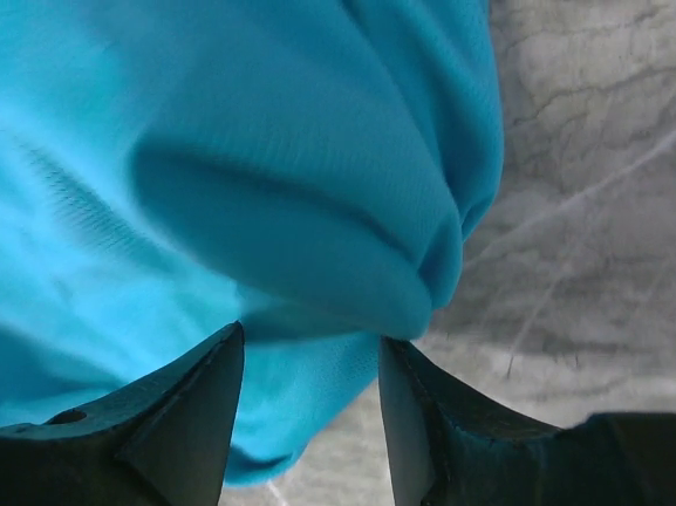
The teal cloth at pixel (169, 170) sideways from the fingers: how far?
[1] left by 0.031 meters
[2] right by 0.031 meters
1
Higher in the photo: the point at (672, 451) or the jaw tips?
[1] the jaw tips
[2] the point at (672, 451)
1
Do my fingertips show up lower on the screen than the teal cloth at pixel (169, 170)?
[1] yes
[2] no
1
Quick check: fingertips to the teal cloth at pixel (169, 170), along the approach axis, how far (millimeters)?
5 millimeters
